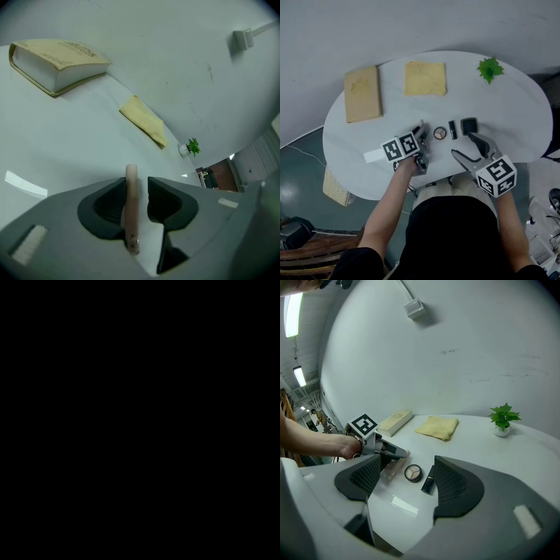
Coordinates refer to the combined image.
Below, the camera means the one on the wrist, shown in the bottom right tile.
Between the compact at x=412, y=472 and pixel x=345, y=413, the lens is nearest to the compact at x=412, y=472.
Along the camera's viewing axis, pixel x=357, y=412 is 962 millimeters out.
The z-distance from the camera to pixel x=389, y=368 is 452 millimeters.
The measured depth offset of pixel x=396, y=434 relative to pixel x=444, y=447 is 136 millimeters.
